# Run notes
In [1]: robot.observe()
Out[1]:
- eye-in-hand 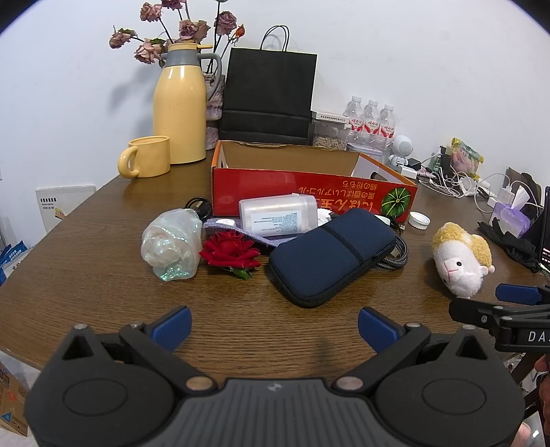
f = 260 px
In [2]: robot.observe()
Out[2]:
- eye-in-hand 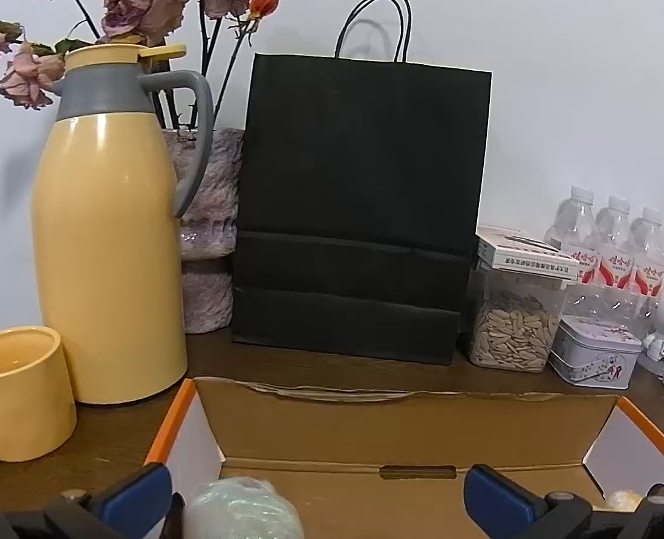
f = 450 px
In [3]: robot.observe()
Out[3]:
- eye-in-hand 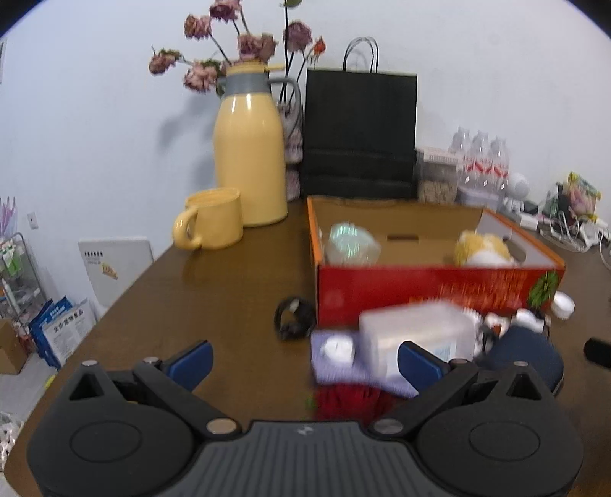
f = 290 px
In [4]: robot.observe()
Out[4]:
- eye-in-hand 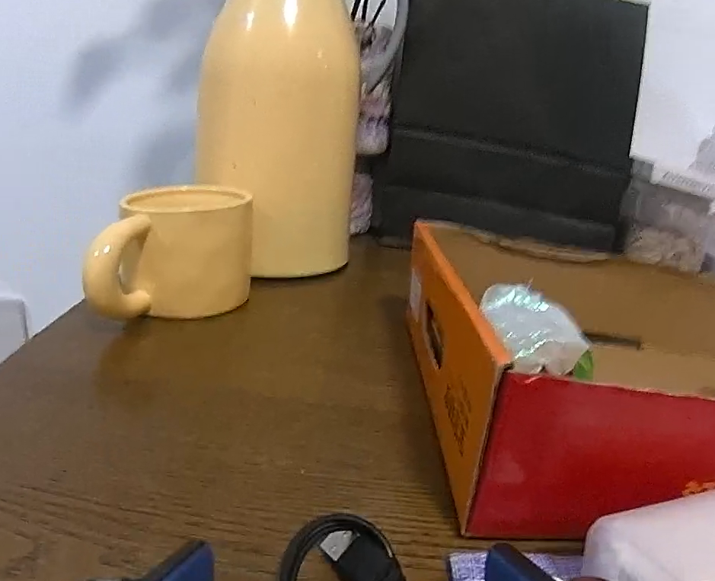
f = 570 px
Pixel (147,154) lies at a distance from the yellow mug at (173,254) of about 43.6 centimetres.
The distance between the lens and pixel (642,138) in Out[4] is 65.4 centimetres.
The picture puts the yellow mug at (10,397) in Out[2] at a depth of 24.9 centimetres.
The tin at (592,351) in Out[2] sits 45.6 centimetres from the camera.
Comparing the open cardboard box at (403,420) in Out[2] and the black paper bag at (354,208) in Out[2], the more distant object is the black paper bag.
